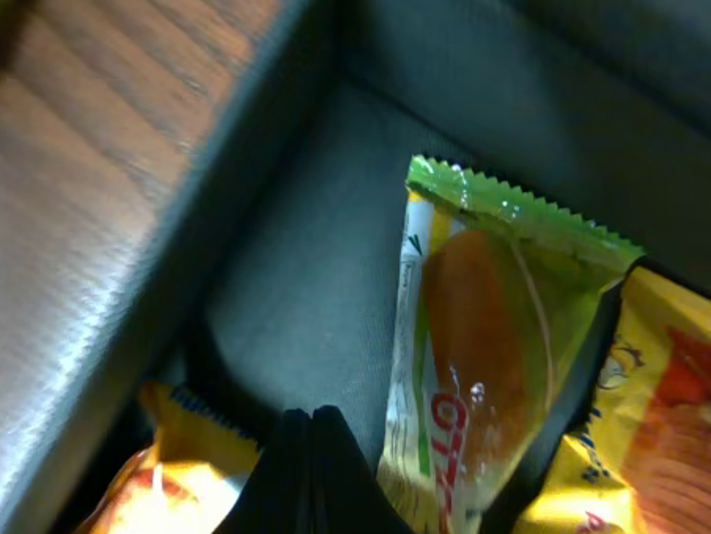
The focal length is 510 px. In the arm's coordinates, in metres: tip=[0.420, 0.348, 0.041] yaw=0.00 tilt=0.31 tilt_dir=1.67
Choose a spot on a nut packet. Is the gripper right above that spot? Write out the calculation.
Nut packet: pixel (508, 263)
Going straight down, the gripper lands at: (309, 364)
Offset right in the picture ≈ 0.047 m
Offset up in the picture ≈ 0.030 m
Picture right, in the arm's axes = (cos(yaw), sin(yaw)) = (cos(0.00), sin(0.00)) = (1.000, 0.000)
Picture up, in the arm's axes = (-sin(yaw), cos(yaw)) = (0.000, 1.000)
Move = offset right × picture right + offset up × picture up = 0.047 × (1.000, 0.000) + 0.030 × (0.000, 1.000) = (0.047, 0.030) m
Target = tip + move = (0.420, 0.348) + (0.047, 0.030) = (0.467, 0.378) m
Length of the move = √(0.047² + 0.030²) = 0.056 m
Lined up (within 0.02 m)? 0.056 ≥ 0.02, so no
